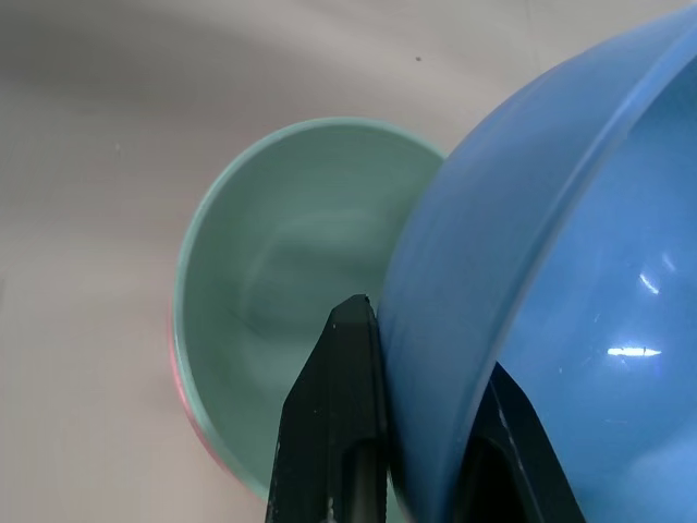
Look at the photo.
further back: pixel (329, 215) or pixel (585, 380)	pixel (329, 215)
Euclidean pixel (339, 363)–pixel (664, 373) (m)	0.138
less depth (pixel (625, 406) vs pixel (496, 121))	pixel (496, 121)
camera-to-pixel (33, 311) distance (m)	0.170
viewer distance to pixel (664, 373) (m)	0.146
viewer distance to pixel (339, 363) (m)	0.069
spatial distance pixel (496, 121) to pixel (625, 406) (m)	0.128
